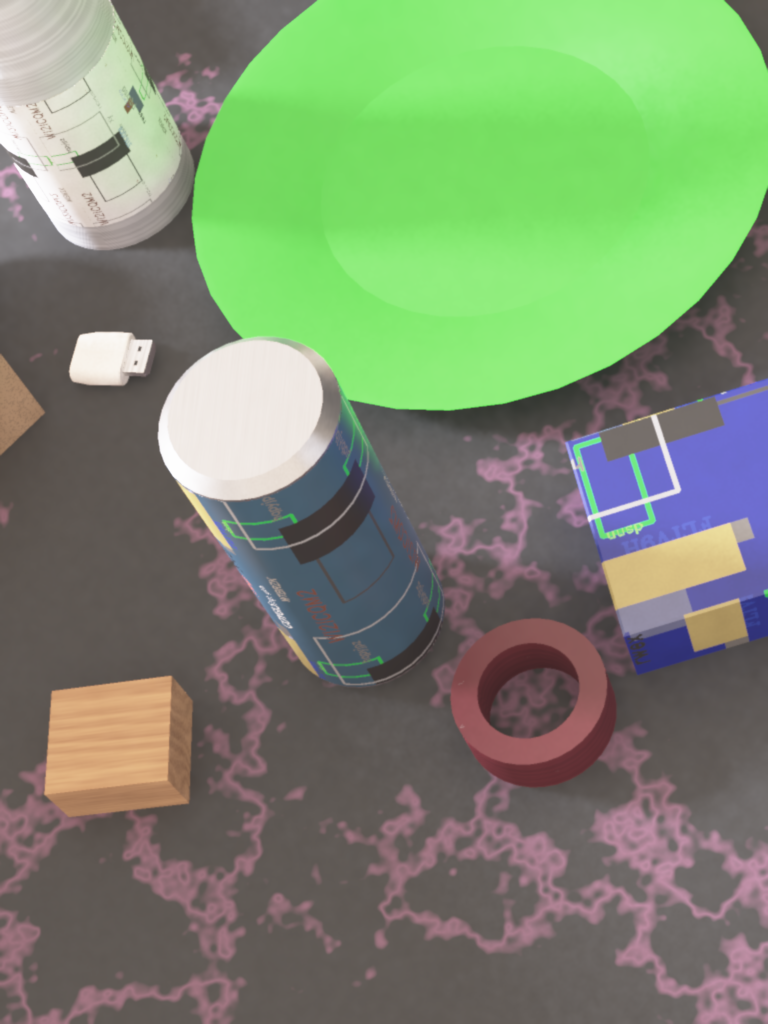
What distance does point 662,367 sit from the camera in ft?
2.27

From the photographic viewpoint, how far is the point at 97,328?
2.505ft

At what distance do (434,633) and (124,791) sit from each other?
111 millimetres

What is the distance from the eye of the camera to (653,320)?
0.68m

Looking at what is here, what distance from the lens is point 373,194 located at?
0.76 meters

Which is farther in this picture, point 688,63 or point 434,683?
point 688,63

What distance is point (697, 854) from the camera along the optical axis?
0.61m

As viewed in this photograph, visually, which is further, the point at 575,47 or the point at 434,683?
the point at 575,47

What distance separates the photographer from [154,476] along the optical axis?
0.72m

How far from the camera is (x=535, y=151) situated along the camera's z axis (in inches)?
29.36

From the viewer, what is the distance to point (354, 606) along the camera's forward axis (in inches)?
24.08

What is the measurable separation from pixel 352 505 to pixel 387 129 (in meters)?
0.24

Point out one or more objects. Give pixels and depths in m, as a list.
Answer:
- can (303, 508): 0.561 m

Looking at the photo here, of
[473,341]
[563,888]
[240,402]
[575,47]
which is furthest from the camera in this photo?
[575,47]

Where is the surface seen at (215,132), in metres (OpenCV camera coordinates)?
(-0.064, -0.144, 0.773)

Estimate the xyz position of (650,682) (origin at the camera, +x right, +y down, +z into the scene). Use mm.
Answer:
(83, 53, 637)

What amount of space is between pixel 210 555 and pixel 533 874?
0.542ft

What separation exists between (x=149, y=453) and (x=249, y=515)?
0.18 meters
